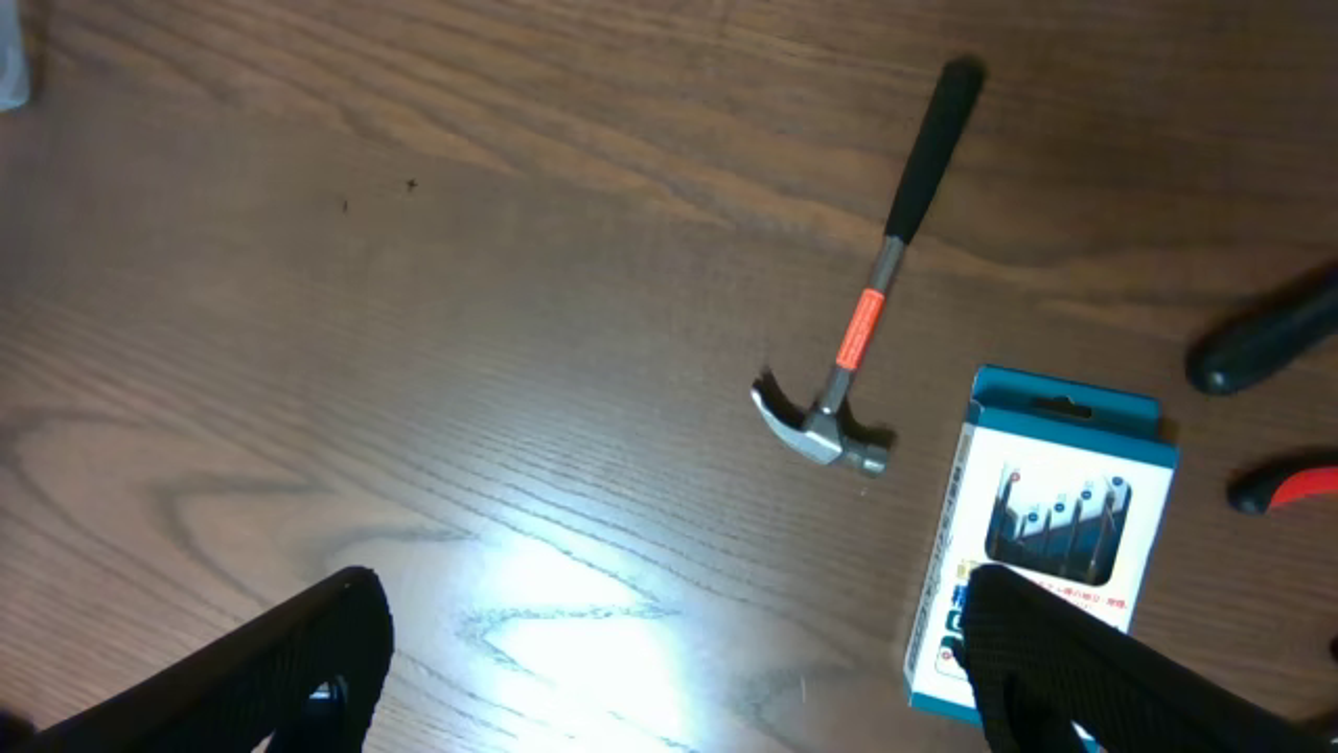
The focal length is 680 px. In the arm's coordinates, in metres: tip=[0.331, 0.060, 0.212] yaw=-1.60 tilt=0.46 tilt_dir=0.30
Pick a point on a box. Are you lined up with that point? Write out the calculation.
Box: at (1060, 463)
Spot straight below the gripper: (740, 449)
Offset right in the image ≈ 0.130 m
Offset up in the image ≈ 0.000 m
Image right, in the arm's axes = (cos(yaw), sin(yaw)) = (cos(-1.60), sin(-1.60)) = (-0.029, -1.000)
Image up, in the arm's axes = (-sin(yaw), cos(yaw)) = (1.000, -0.029)
Move = offset right × image right + offset up × image up = 0.130 × (-0.029, -1.000) + 0.000 × (1.000, -0.029) = (-0.004, -0.130) m
Goal = tip + move = (0.331, 0.060) + (-0.004, -0.130) = (0.327, -0.070) m
Distance to move = √((-0.004)² + (-0.130)²) = 0.130 m
Lined up (within 0.02 m)? 0.130 ≥ 0.02, so no
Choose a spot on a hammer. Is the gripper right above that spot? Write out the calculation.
Hammer: at (820, 429)
Spot straight below the gripper: (740, 449)
Offset right in the image ≈ 0.036 m
Offset up in the image ≈ 0.011 m
Image right, in the arm's axes = (cos(yaw), sin(yaw)) = (cos(-1.60), sin(-1.60)) = (-0.029, -1.000)
Image up, in the arm's axes = (-sin(yaw), cos(yaw)) = (1.000, -0.029)
Move = offset right × image right + offset up × image up = 0.036 × (-0.029, -1.000) + 0.011 × (1.000, -0.029) = (0.010, -0.036) m
Goal = tip + move = (0.331, 0.060) + (0.010, -0.036) = (0.341, 0.024) m
Distance to move = √(0.010² + (-0.036)²) = 0.037 m
Lined up (within 0.02 m)? 0.037 ≥ 0.02, so no
